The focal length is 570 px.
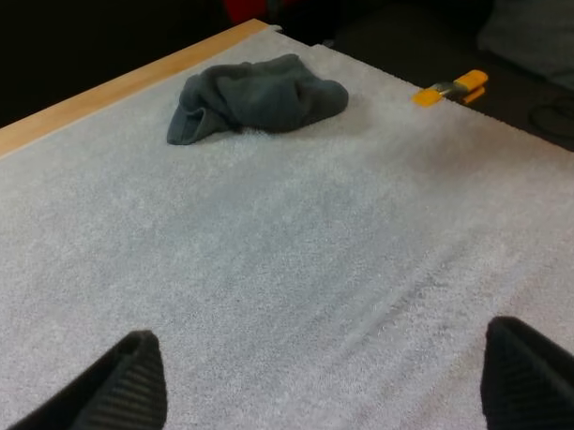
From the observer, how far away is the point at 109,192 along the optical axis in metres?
0.591

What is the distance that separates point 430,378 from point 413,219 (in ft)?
0.586

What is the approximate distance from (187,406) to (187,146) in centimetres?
31.5

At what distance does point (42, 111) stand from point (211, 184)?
0.800ft

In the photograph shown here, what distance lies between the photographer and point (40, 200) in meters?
0.579

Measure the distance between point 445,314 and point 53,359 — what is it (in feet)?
1.049

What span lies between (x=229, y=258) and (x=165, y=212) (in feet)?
0.297

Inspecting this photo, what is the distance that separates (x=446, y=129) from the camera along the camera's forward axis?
68.9 cm

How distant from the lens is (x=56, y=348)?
460mm

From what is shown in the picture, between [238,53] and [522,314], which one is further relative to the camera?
[238,53]

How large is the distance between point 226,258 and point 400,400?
0.201 meters

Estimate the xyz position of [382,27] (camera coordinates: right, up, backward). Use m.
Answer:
(0.190, 0.374, -1.149)

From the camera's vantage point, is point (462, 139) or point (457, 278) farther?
point (462, 139)

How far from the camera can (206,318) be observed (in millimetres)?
481

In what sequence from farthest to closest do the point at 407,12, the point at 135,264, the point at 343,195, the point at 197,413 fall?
the point at 407,12 → the point at 343,195 → the point at 135,264 → the point at 197,413

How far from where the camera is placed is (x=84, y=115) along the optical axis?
687 millimetres

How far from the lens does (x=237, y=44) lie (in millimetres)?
827

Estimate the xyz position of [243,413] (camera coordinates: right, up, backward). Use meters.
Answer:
(-0.032, -0.146, -0.420)

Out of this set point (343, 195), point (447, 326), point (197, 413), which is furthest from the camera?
point (343, 195)

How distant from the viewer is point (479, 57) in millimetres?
1075

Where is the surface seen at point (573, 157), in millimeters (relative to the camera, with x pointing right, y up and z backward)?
(325, 65, -648)

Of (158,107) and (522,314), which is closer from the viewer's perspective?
(522,314)

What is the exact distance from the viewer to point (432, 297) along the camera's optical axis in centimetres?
49.8
